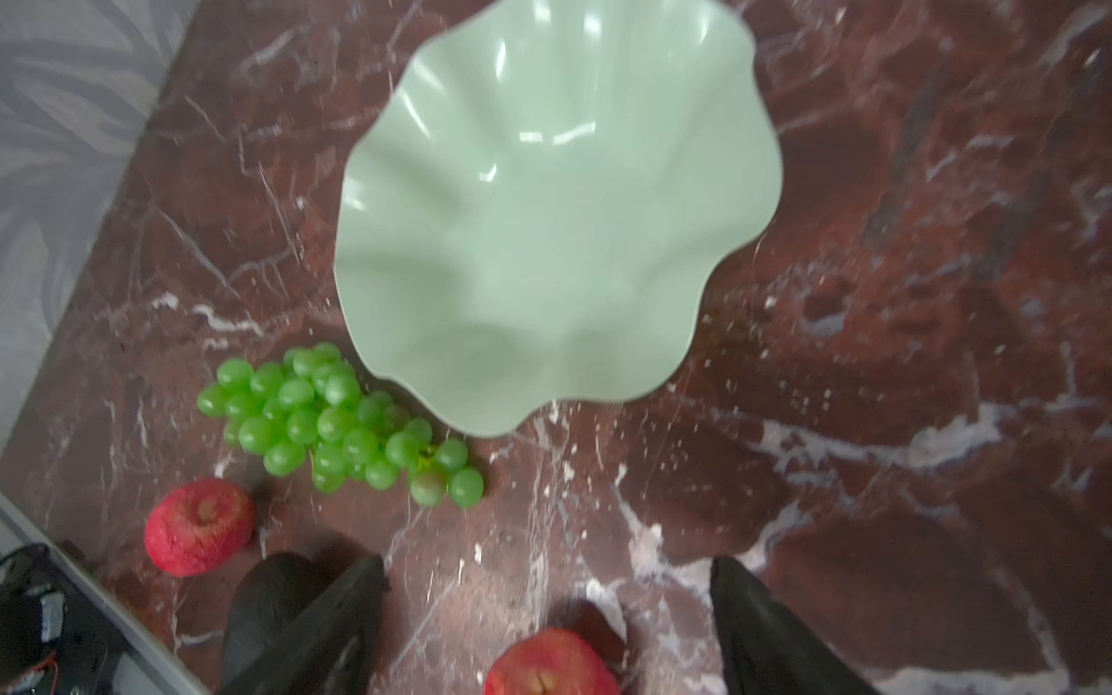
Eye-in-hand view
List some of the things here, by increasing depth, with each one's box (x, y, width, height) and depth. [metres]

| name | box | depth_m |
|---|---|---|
| red apple | [484, 629, 136, 66] | 0.161 |
| green grape bunch | [197, 342, 288, 167] | 0.235 |
| light green bowl | [335, 0, 447, 436] | 0.247 |
| red apple | [145, 478, 110, 98] | 0.249 |

